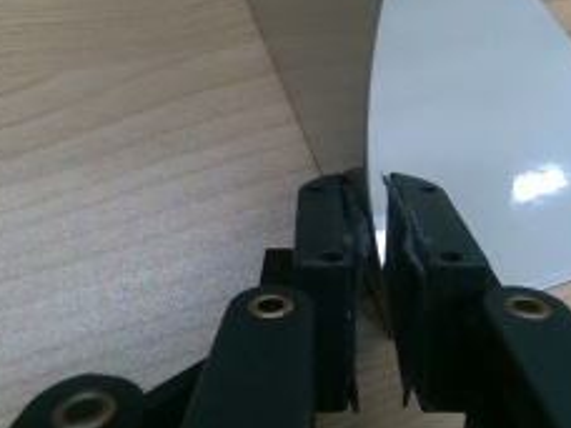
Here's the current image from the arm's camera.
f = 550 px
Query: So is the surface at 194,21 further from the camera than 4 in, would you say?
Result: Yep
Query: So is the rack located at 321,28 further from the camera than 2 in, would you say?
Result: Yep
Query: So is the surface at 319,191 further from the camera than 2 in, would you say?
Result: Yep
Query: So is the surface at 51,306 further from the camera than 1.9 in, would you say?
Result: Yep
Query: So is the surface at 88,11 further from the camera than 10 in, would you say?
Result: Nope
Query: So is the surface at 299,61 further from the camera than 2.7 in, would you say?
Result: Yep
